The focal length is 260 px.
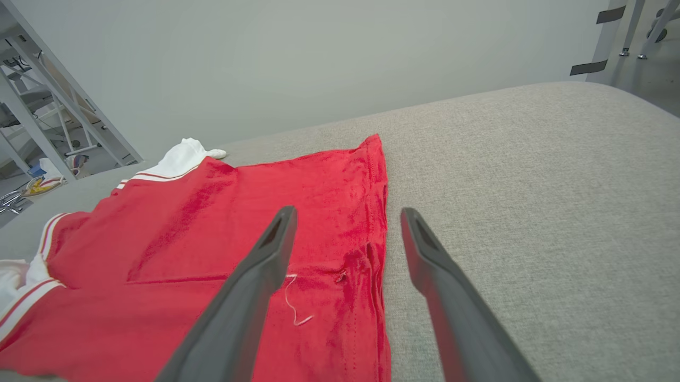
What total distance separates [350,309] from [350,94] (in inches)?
20.38

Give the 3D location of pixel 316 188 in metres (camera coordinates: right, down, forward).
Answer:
(-0.023, -0.001, 0.273)

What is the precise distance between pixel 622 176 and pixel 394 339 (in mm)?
229

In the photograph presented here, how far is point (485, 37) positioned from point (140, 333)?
66.7cm

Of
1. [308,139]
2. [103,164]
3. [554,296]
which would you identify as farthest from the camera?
[103,164]

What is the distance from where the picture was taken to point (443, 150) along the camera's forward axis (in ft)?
0.915

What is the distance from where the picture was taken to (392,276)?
185mm

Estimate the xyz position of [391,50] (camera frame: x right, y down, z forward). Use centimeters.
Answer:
(10.6, -28.2, 52.7)

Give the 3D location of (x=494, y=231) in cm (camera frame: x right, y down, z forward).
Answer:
(11.5, 3.1, 19.2)

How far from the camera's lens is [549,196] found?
20.5 cm

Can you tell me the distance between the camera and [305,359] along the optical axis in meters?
0.157

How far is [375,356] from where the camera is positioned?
0.149m

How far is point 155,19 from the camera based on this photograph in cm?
52.6

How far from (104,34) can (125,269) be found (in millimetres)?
610

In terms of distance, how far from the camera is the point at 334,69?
0.562 metres

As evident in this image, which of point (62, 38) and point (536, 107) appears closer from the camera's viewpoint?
point (536, 107)

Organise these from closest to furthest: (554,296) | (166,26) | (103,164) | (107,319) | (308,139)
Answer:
1. (554,296)
2. (107,319)
3. (308,139)
4. (166,26)
5. (103,164)

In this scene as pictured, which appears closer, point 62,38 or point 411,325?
point 411,325

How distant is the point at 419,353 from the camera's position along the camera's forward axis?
14.9cm

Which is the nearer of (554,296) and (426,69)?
(554,296)

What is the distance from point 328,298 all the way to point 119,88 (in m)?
0.798

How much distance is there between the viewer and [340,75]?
0.570 m

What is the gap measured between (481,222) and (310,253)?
137mm
